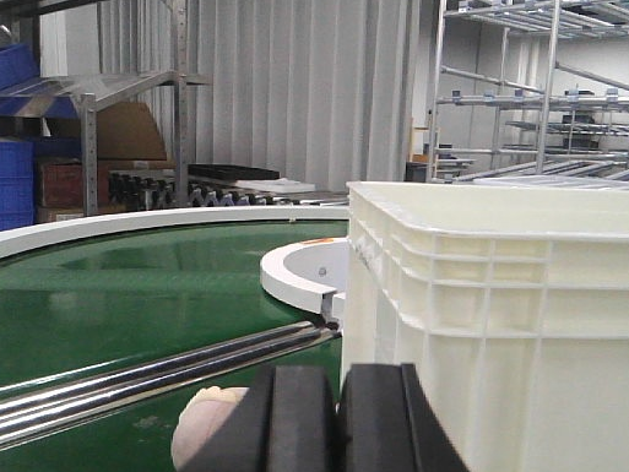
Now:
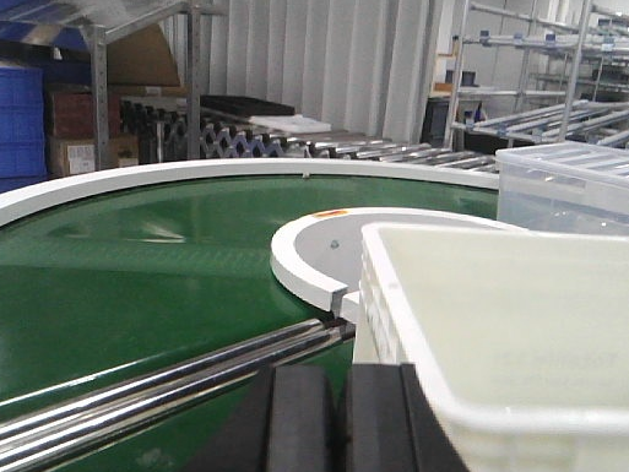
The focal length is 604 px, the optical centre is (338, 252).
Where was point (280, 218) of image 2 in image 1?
[268, 250]
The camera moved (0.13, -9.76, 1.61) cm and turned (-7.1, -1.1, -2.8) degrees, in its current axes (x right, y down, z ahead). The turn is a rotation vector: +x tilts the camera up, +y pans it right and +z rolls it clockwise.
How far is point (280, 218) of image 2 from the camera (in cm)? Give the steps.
Same point in image 1: (268, 250)
Lens distortion: small
Corrected for the turn = (268, 250) rotated by (7.1, 1.1, 2.8) degrees = (281, 172)
Disparity in y = 172 - 218 = -46 px
Pixels from centre = 172 - 252 = -80 px
Depth = (focal length × move down - pixels from centre × move ahead) / disparity = (604 × (-9.76) - (-80) × 1.61) / (-46) = (-5895.04 - (-128.8)) / (-46) = -5766.24 / (-46) = 125.4 cm
